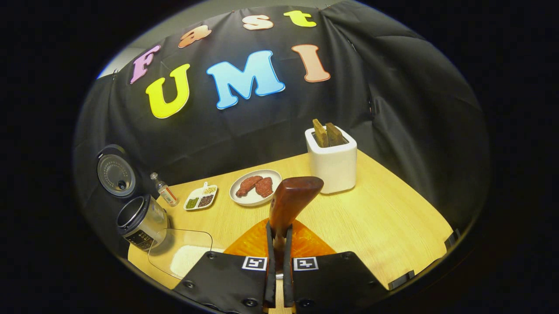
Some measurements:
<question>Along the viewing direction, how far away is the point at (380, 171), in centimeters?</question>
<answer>38.3 cm</answer>
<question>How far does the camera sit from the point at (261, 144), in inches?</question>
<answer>27.7 in</answer>
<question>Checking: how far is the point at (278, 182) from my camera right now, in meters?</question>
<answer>0.485 m</answer>
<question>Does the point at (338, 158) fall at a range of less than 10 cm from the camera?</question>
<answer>no</answer>
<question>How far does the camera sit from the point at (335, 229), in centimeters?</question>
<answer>26.5 cm</answer>
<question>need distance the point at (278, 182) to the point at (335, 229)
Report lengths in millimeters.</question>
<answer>271 mm</answer>
